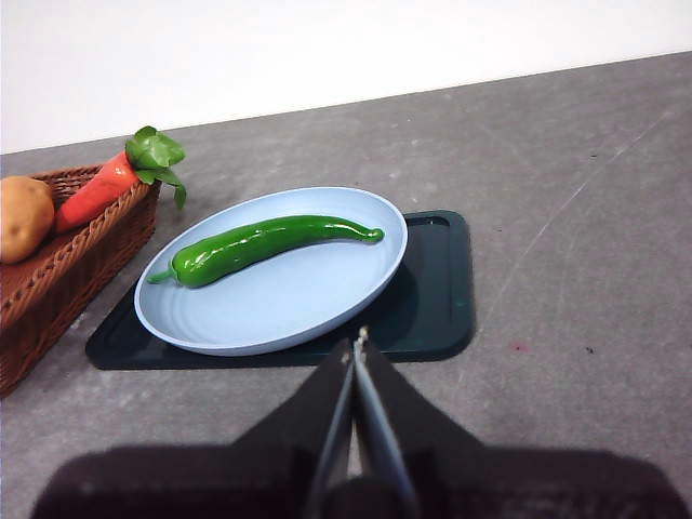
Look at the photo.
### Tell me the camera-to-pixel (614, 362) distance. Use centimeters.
25.8 cm

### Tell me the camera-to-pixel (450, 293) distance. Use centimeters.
32.3 cm

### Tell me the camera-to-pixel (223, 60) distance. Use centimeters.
72.0 cm

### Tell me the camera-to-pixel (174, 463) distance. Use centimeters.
5.5 cm

